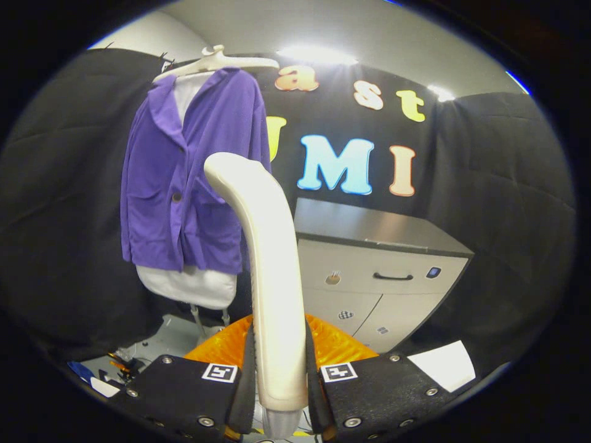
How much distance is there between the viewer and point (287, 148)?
878 millimetres

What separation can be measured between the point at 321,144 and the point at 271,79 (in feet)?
1.666

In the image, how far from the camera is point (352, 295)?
0.456 metres

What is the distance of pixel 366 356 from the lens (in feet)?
0.245

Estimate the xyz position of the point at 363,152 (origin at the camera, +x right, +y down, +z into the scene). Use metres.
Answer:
(0.331, -0.378, 0.883)

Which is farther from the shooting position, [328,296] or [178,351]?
[178,351]

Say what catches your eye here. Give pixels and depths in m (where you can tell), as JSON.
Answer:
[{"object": "purple button-front garment", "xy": [188, 178], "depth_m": 0.375}, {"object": "white sheet", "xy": [443, 363]}, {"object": "cream garment steamer", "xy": [268, 259]}, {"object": "white padded board", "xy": [191, 286], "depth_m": 0.434}, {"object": "white hanger", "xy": [215, 61]}]

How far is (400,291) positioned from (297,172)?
0.703 meters

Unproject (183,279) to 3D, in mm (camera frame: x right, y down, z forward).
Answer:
(-275, 163, 426)

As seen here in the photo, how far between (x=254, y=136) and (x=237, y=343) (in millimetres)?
427

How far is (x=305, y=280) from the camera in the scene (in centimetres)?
44.3

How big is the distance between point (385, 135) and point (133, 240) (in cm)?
114.7

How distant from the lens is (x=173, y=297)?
449mm

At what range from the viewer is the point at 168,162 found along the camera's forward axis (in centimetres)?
36.4

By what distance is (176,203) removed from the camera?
377 millimetres

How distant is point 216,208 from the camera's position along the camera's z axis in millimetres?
398

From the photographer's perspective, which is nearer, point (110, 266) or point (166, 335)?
point (110, 266)
